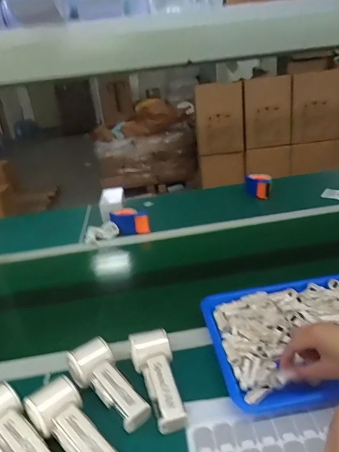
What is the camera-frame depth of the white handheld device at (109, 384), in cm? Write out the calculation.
Opposite edges: (80, 346), (136, 429)
Physical size parallel to the image plane: about 14.7 cm
Apparent size = sqrt((136 - 80)^2 + (429 - 346)^2) = 100 px
Focal length: about 340 px
Distance = focal length * physical size / apparent size = 340 * 14.7 / 100 = 50.0 cm
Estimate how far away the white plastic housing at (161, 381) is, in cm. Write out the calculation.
Opposite edges: (146, 331), (170, 433)
Physical size parallel to the image plane: about 15.4 cm
Apparent size = sqrt((170 - 146)^2 + (433 - 331)^2) = 105 px
Distance = focal length * physical size / apparent size = 340 * 15.4 / 105 = 49.9 cm
